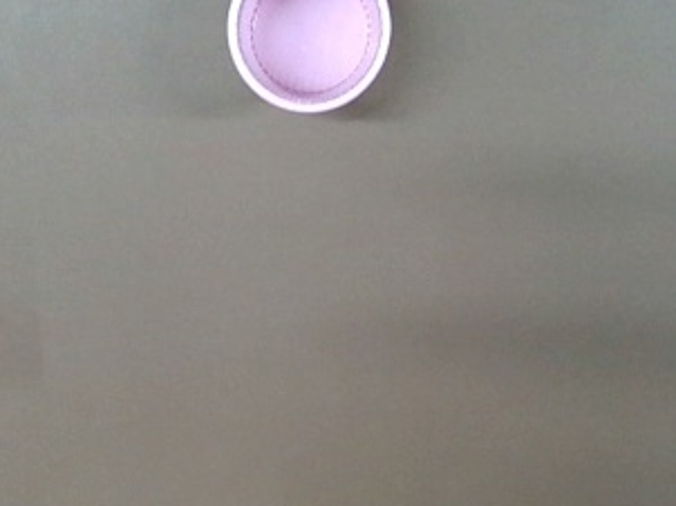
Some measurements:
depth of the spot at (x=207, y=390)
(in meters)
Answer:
0.635
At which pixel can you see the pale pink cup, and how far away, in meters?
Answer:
(x=310, y=27), 0.567 metres
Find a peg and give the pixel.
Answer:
Peg not visible.
